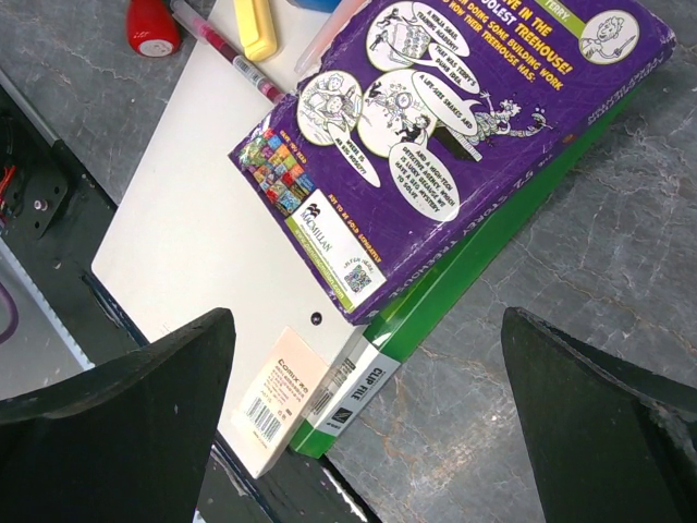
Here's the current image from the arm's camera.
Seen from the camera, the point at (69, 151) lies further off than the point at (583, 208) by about 175 millimeters.
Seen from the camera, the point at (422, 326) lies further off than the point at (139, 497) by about 194 millimeters.
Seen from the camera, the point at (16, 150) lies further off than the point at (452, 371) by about 151 millimeters.
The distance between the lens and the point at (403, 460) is 299 millimeters.
